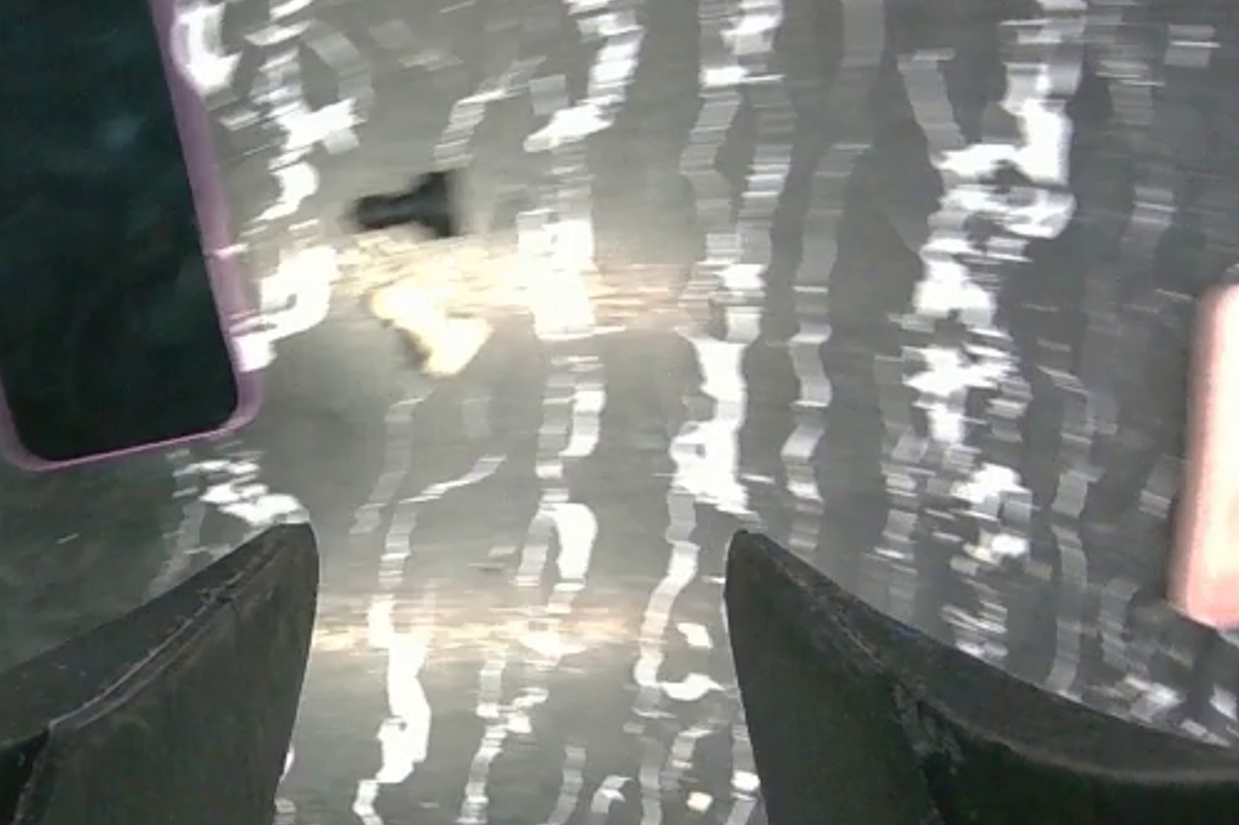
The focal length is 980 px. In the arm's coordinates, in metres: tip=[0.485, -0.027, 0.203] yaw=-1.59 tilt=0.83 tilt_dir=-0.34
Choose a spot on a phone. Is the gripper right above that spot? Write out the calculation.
Phone: pixel (63, 113)
Going straight down, the gripper lands at: (345, 437)
Offset right in the image ≈ -0.080 m
Offset up in the image ≈ 0.095 m
Image right, in the arm's axes = (cos(yaw), sin(yaw)) = (cos(-1.59), sin(-1.59)) = (-0.019, -1.000)
Image up, in the arm's axes = (-sin(yaw), cos(yaw)) = (1.000, -0.019)
Move = offset right * image right + offset up * image up = -0.080 * (-0.019, -1.000) + 0.095 * (1.000, -0.019) = (0.097, 0.078) m
Target = tip + move = (0.485, -0.027) + (0.097, 0.078) = (0.582, 0.051) m
Distance to move = sqrt(0.097^2 + 0.078^2) = 0.124 m
Lined up (within 0.02 m)? 0.124 >= 0.02, so no
